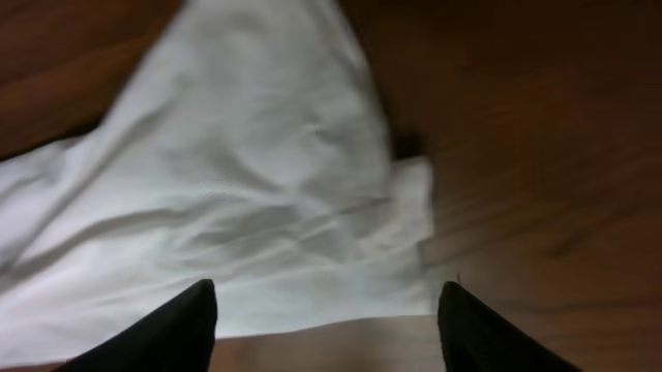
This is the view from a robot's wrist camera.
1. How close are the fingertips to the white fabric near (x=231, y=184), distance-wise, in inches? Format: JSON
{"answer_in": 4.8}
